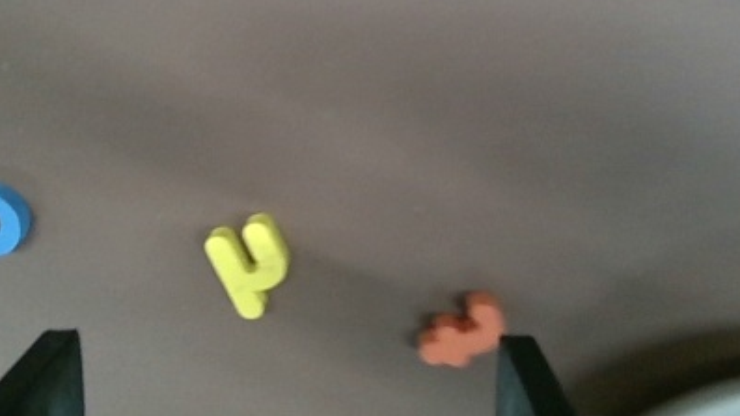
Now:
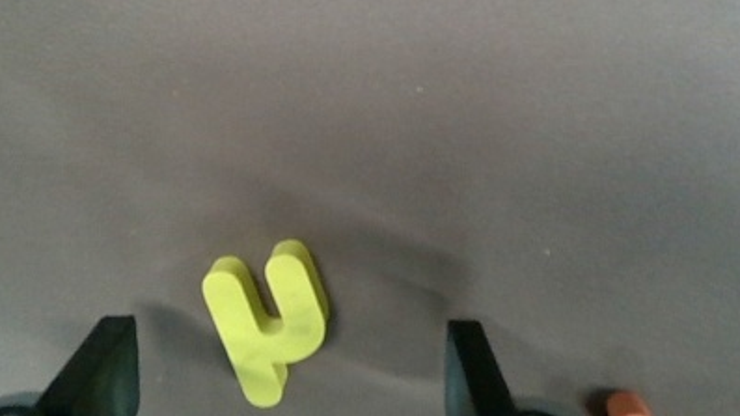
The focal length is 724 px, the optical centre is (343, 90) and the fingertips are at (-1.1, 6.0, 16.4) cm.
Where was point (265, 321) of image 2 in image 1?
[247, 265]
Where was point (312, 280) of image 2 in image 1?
[274, 238]
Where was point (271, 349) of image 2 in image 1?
[252, 283]
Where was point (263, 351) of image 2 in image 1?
[247, 284]
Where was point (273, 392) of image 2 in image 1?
[256, 309]
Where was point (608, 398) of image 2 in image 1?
[467, 295]
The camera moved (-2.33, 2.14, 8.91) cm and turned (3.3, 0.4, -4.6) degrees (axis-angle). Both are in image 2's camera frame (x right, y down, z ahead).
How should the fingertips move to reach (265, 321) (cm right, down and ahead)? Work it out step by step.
In image 1: (247, 265)
Lens distortion: small
With the camera's turn undone = (247, 265) rotated by (-3.3, -0.4, 4.6) degrees = (225, 301)
Disparity in x = 225 - 265 = -40 px
Pixels from centre = 225 - 343 = -118 px
Depth = (focal length * move right - pixels from centre * move ahead) / disparity = (724 * (-2.33) - (-118) * 8.91) / (-40) = (-1686.92 - (-1051.38)) / (-40) = -635.54 / (-40) = 15.9 cm
Right of the camera = (x - centre x) * depth / focal length = (265 - 343) * 15.9 / 724 = -1.7 cm
Down from the camera = (y - centre y) * depth / focal length = (321 - 90) * 15.9 / 724 = 5.1 cm
From the fingertips = (right, down, depth) - fingertips = (-1.7, 5.1, 15.9) - (-1.1, 6.0, 16.4) = (-0.6, -0.9, -0.5) cm
If I closed now, would that point be between the fingertips? yes
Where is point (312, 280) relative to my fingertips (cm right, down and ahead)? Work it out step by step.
In image 1: (274, 238)
Lens distortion: small
With the camera's turn undone = (274, 238) rotated by (-3.3, -0.4, 4.6) degrees = (254, 276)
Disparity in x = 254 - 312 = -58 px
Pixels from centre = 254 - 343 = -89 px
Depth = (focal length * move right - pixels from centre * move ahead) / disparity = (724 * (-2.33) - (-89) * 8.91) / (-58) = (-1686.92 - (-792.99)) / (-58) = -893.93 / (-58) = 15.4 cm
Right of the camera = (x - centre x) * depth / focal length = (312 - 343) * 15.4 / 724 = -0.7 cm
Down from the camera = (y - centre y) * depth / focal length = (280 - 90) * 15.4 / 724 = 4.0 cm
From the fingertips = (right, down, depth) - fingertips = (-0.7, 4.0, 15.4) - (-1.1, 6.0, 16.4) = (0.4, -2.0, -1.0) cm
If I closed now, would that point be between the fingertips? no
